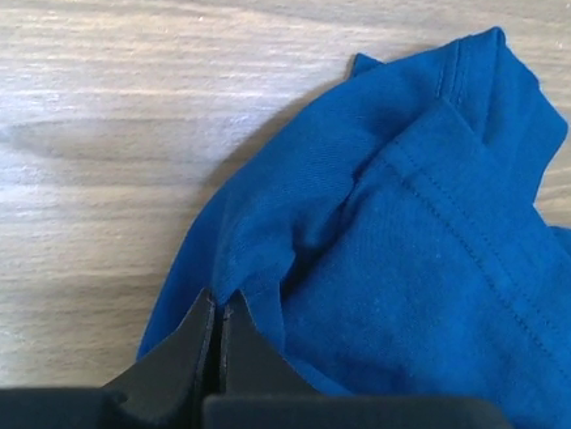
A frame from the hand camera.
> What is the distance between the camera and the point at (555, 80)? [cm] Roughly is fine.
21 cm
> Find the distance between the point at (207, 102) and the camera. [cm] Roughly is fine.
16 cm
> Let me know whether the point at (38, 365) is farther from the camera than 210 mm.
no
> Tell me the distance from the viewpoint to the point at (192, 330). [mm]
109 mm
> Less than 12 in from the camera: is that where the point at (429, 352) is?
yes
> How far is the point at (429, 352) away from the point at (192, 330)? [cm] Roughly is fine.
9 cm
